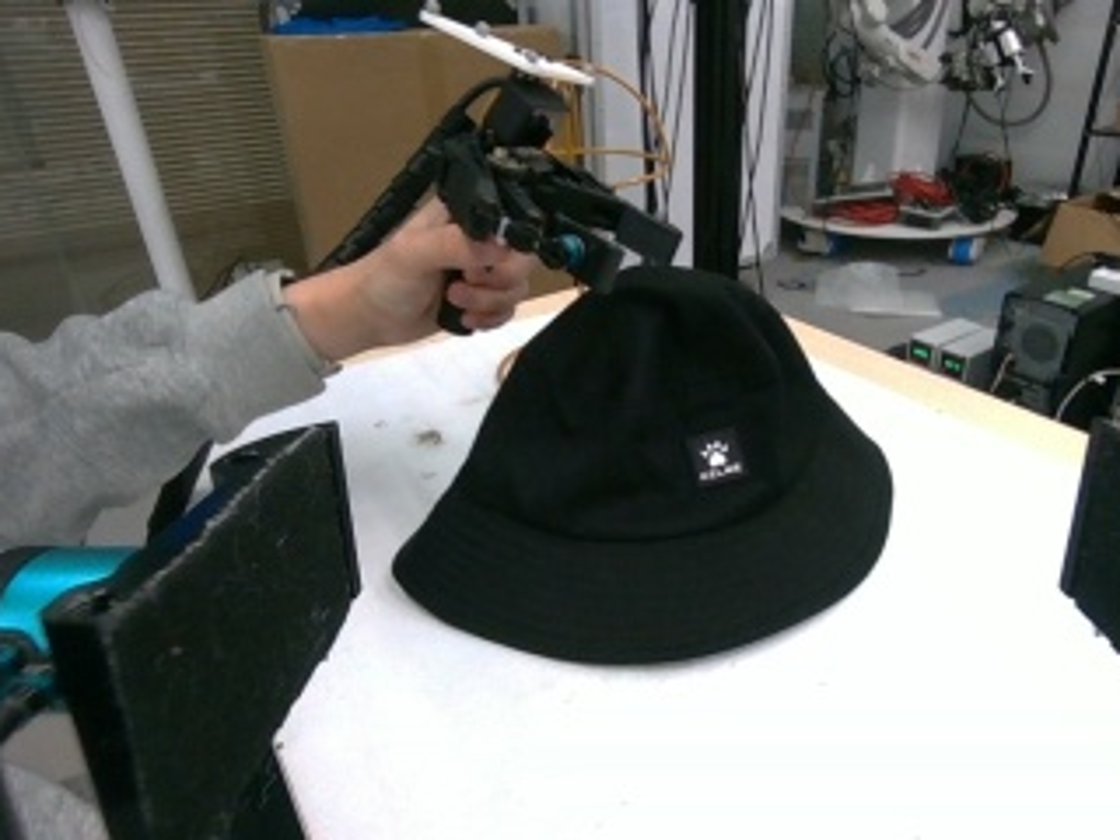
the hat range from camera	0.42 metres
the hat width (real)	0.22 metres
